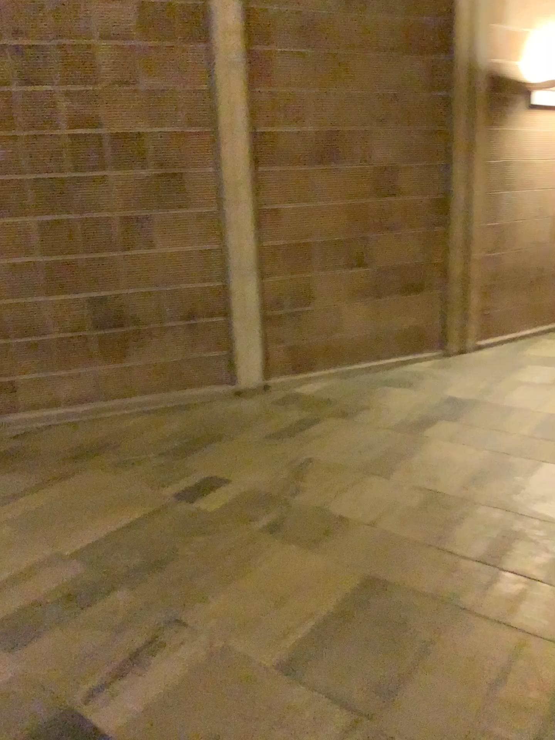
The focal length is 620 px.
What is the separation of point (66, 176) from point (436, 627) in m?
3.35

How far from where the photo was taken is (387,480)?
309cm

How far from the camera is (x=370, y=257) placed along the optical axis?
4.92 m

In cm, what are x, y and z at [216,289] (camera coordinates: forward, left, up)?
(440, 42, 52)

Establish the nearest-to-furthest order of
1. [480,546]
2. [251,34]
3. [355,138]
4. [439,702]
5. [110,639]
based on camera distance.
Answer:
[439,702] < [110,639] < [480,546] < [251,34] < [355,138]

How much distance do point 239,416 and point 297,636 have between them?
2173 millimetres

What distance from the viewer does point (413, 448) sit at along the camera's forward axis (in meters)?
3.44

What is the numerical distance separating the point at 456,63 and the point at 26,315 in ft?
12.4

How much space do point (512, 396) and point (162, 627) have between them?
2.99 m

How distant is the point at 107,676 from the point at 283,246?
10.8ft

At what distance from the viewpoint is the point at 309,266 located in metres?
4.70

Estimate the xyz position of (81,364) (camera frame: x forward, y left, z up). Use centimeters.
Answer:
(421, 133, -2)

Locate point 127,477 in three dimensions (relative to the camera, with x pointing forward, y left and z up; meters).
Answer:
(3.27, 0.79, -0.61)

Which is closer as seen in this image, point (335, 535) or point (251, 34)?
point (335, 535)

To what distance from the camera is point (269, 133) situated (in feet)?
14.2

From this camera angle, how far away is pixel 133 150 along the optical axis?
13.1 ft

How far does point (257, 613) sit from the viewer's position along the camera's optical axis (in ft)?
6.97

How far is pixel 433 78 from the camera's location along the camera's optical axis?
4.80 meters

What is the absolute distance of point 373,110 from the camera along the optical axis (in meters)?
4.64

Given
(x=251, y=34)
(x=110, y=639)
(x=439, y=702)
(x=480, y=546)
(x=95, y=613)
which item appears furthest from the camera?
(x=251, y=34)

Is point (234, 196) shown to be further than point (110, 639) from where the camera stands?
Yes

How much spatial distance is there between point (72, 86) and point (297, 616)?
336cm

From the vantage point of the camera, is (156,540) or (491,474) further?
(491,474)
